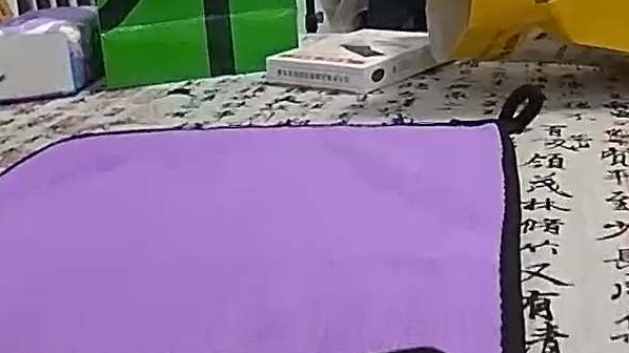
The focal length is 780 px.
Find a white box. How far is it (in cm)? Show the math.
Location: (368, 59)
Opposite edges: (267, 61), (435, 61)
Apparent span = 435 - 267 = 168 px
Real span ≈ 13.5 cm
Distance = focal length · real span / apparent span = 780 · 13.5 / 168 = 62.7 cm
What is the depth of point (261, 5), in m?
0.647
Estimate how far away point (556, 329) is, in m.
0.254
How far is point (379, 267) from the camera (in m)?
0.295
